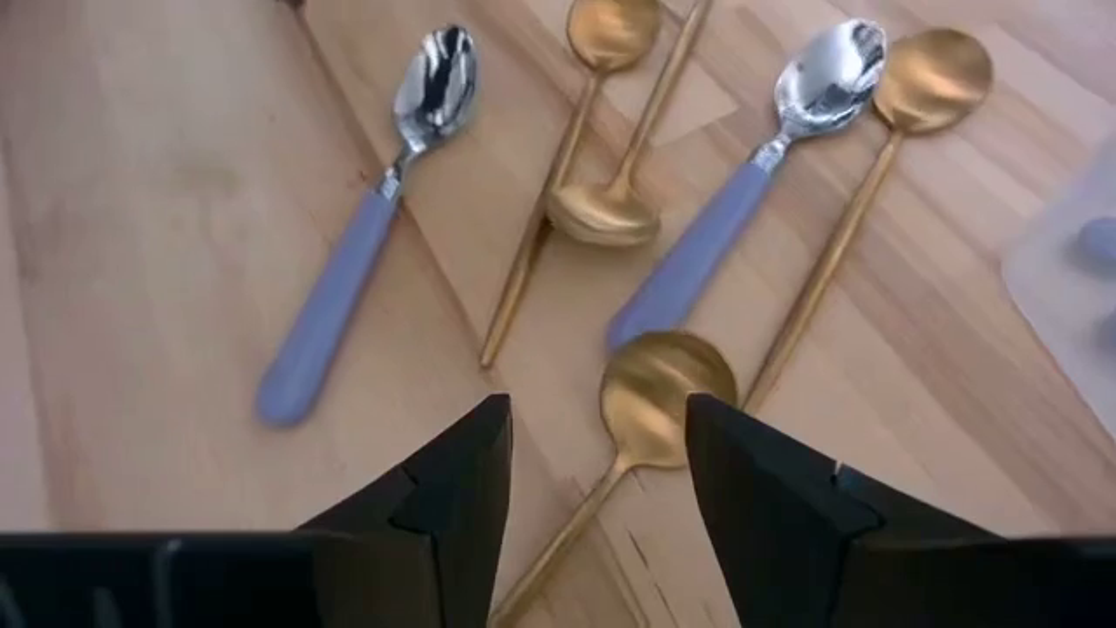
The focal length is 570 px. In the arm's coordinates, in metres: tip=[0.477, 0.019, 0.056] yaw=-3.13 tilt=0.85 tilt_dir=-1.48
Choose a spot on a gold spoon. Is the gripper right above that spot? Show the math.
Gold spoon: at (663, 393)
Going straight down, the gripper lands at: (609, 479)
Error right in the picture ≈ 0.016 m
Error up in the picture ≈ 0.020 m
Picture right, in the arm's axes = (cos(yaw), sin(yaw)) = (cos(-3.13), sin(-3.13)) = (-1.000, -0.012)
Picture up, in the arm's axes = (-sin(yaw), cos(yaw)) = (0.012, -1.000)
Move = error right · picture right + error up · picture up = 0.016 · (-1.000, -0.012) + 0.020 · (0.012, -1.000) = (-0.016, -0.020) m
Target = tip + move = (0.477, 0.019) + (-0.016, -0.020) = (0.461, -0.001) m
Length of the move = √((-0.016)² + (-0.020)²) = 0.026 m
Lined up (within 0.02 m)? 0.026 ≥ 0.02, so no
